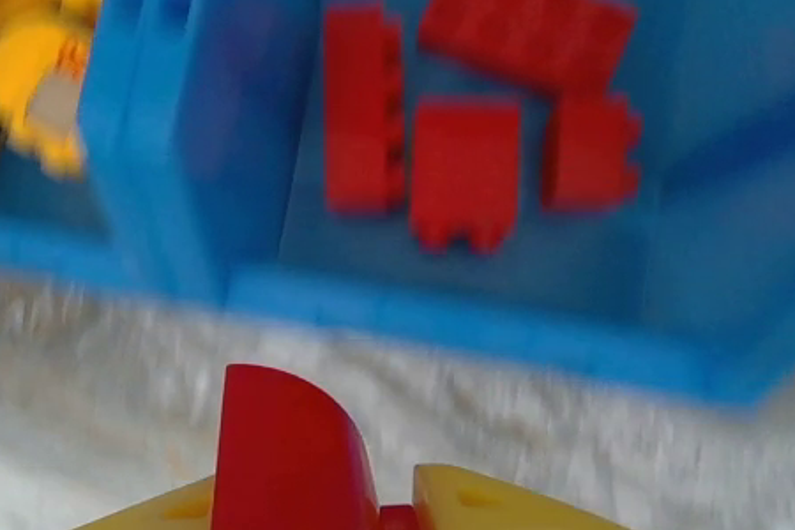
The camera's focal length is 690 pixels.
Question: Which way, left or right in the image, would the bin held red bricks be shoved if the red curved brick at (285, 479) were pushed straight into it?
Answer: right

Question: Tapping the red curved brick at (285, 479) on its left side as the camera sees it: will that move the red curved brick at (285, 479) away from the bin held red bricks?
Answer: no

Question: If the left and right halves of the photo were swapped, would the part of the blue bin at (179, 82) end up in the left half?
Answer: no

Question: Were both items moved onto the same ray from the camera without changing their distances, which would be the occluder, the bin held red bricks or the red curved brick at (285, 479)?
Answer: the red curved brick

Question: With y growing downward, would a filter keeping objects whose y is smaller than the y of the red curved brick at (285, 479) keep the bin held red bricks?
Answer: yes

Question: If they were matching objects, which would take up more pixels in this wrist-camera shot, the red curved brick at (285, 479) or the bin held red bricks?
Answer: the red curved brick

